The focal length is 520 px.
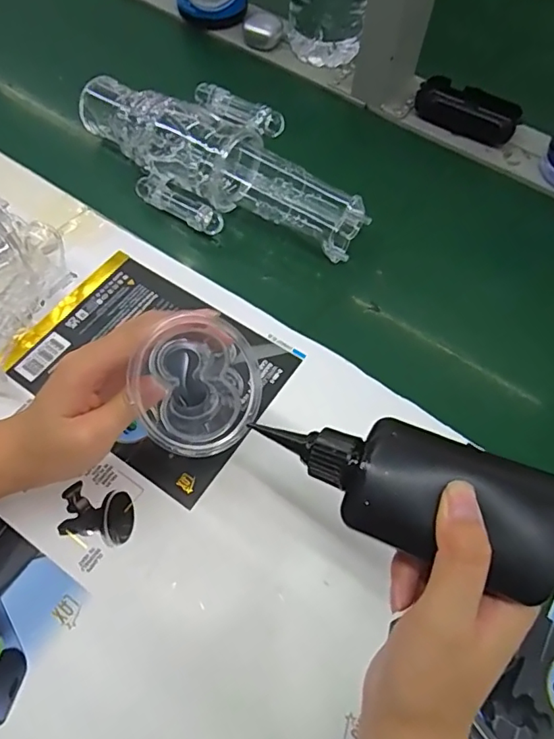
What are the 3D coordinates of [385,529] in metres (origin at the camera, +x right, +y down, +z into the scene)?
(0.048, 0.071, 0.230)

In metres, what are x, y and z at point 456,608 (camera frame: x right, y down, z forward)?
(0.070, 0.093, 0.203)

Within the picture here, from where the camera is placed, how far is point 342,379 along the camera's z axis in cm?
40.2

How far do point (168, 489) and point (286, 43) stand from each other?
0.543m

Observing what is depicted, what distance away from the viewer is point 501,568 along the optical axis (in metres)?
0.214

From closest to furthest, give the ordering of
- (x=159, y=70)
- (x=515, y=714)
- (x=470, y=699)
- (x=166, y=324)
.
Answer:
(x=470, y=699) < (x=166, y=324) < (x=515, y=714) < (x=159, y=70)

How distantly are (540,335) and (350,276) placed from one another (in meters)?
0.293

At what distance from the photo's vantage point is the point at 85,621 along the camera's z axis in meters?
0.325

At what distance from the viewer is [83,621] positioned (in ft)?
1.068

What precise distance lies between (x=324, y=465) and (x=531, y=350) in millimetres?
498

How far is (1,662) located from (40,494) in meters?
0.102

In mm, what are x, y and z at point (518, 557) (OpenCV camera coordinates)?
(98, 77, 212)

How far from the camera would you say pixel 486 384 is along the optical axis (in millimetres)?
667

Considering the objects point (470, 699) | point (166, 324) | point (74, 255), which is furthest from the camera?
point (74, 255)

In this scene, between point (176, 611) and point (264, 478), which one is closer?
point (176, 611)

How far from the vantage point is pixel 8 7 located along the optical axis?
0.772 metres

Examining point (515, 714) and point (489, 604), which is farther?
point (515, 714)

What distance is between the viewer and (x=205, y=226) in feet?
1.574

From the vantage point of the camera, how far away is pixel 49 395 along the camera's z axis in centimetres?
28.0

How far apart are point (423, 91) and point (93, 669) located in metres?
0.609

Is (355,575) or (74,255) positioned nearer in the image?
(355,575)

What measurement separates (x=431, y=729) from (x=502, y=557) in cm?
7.5

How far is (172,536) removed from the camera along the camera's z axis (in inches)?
13.79
